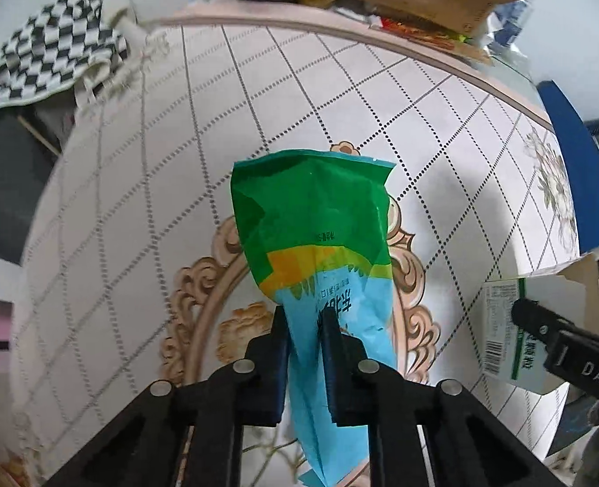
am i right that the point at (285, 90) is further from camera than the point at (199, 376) Yes
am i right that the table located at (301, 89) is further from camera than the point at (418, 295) Yes
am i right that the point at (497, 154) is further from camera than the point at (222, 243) Yes
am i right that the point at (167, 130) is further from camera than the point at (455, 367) Yes
